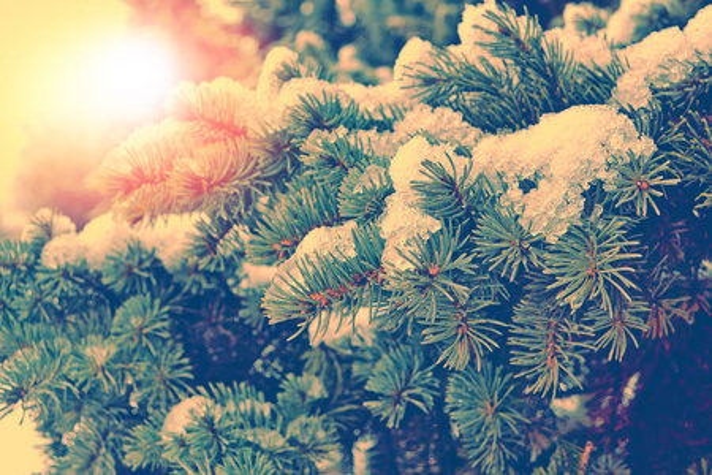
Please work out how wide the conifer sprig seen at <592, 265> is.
2.5 inches.
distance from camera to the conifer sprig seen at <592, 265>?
19.3 inches.
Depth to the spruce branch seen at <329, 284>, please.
20.2 inches.
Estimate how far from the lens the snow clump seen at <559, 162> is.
20.5 inches.
